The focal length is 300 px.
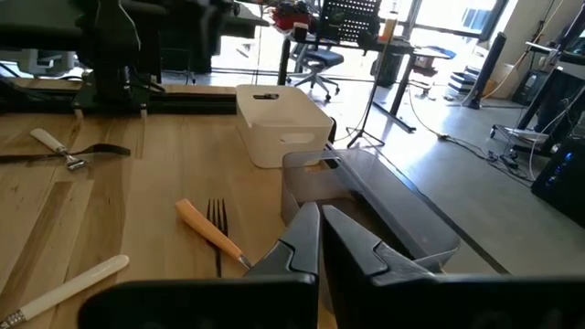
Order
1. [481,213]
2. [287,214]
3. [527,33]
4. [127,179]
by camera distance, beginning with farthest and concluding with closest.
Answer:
[527,33], [481,213], [127,179], [287,214]

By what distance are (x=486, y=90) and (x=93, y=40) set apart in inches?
215.90

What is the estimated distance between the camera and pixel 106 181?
1.322 feet

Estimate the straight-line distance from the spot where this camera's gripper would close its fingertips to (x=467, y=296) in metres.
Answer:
0.075

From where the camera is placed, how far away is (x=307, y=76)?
11.302 ft

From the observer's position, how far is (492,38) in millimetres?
4397

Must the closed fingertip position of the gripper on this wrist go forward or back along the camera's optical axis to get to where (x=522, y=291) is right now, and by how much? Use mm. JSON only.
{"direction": "back", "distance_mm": 74}

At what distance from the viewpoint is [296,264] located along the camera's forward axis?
6.2 cm

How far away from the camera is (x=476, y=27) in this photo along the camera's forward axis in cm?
443.6

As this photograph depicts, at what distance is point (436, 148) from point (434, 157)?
0.733ft

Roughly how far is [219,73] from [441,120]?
269.5 cm

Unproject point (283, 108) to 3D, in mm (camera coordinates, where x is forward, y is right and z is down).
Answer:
(635, -30, -121)

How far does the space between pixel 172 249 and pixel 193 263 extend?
0.031m

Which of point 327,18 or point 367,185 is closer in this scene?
point 367,185

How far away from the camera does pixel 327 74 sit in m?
3.741

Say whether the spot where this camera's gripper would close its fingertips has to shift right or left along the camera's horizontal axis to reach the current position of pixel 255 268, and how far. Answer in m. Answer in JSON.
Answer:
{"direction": "left", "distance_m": 0.019}

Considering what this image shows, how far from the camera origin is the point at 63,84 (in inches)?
24.04

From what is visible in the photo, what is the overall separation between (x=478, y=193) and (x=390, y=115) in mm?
1385

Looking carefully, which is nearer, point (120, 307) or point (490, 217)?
point (120, 307)

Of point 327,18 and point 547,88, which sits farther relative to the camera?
point 547,88

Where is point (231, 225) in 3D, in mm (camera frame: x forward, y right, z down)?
(374, -84, 77)

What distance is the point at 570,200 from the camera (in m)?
2.153

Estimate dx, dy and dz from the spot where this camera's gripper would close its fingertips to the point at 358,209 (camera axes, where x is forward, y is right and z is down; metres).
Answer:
(0.330, 0.080, 0.048)

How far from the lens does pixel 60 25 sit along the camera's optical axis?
2.591ft

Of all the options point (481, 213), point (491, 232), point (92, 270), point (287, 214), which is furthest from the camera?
point (481, 213)

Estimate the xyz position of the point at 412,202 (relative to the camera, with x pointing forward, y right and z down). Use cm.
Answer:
(35.1, 13.7, 4.5)

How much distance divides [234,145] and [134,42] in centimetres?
25.1
